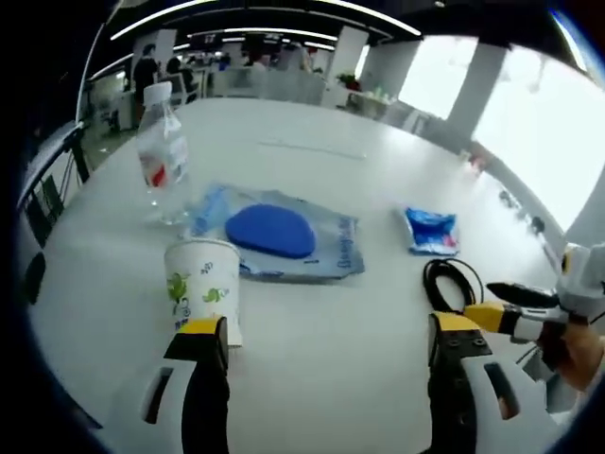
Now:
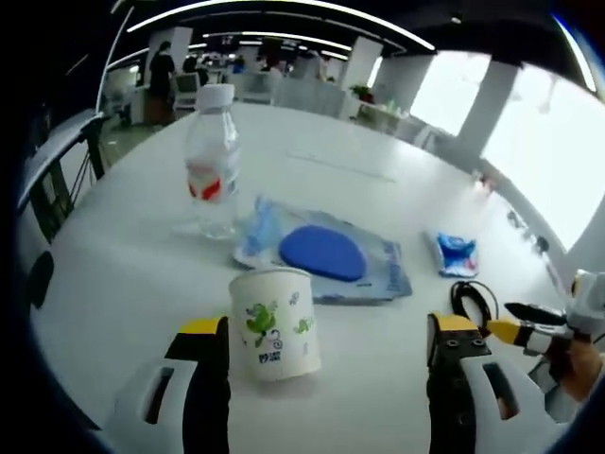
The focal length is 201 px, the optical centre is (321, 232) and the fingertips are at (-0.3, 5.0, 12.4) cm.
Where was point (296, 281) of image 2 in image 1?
[212, 251]
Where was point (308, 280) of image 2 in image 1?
[232, 252]
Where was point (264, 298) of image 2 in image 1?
[180, 267]
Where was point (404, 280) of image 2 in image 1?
[356, 256]
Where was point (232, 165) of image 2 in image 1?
[174, 151]
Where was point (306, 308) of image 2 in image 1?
[223, 279]
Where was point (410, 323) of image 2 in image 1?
[366, 304]
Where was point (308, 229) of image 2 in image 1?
[257, 208]
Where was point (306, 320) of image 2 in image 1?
[218, 290]
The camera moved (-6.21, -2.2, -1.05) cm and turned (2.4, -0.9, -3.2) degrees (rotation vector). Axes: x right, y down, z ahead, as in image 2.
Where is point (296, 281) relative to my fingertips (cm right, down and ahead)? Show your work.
Same point in image 1: (212, 251)
Lens distortion: too large to triangulate
Depth by eye ≈ 15.0 cm
Right of the camera = (x - centre x) × depth / focal length = (296 - 321) × 15.0 / 201 = -1.9 cm
Down from the camera = (y - centre y) × depth / focal length = (281 - 232) × 15.0 / 201 = 3.7 cm
Offset = (right, down, depth) - fingertips = (-1.9, 3.7, 15.0) - (-0.3, 5.0, 12.4) = (-1.6, -1.3, 2.6) cm
Between the fingers? no
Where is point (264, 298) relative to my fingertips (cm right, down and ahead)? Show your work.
Same point in image 1: (180, 267)
Lens distortion: too large to triangulate
Depth by eye ≈ 13.3 cm
Right of the camera ≈ -4.1 cm
Down from the camera ≈ 4.6 cm
Offset = (right, down, depth) - fingertips = (-4.1, 4.6, 13.3) - (-0.3, 5.0, 12.4) = (-3.8, -0.4, 0.9) cm
Between the fingers? maybe
